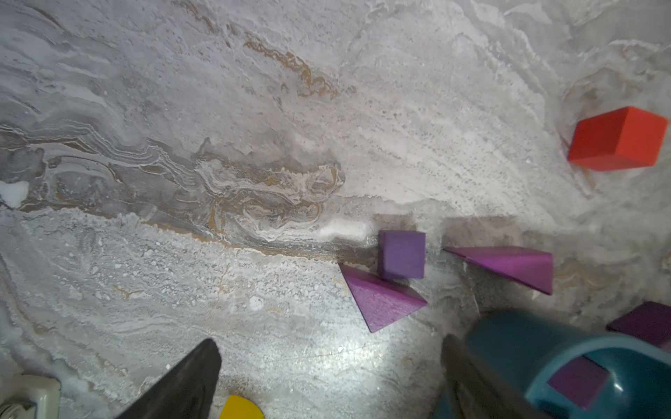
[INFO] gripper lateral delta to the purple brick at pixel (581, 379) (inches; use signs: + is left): -6.7
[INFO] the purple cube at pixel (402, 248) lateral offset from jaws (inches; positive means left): -1.9
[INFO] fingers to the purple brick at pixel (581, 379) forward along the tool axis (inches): 1.2
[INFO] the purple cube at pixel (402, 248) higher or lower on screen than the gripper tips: higher
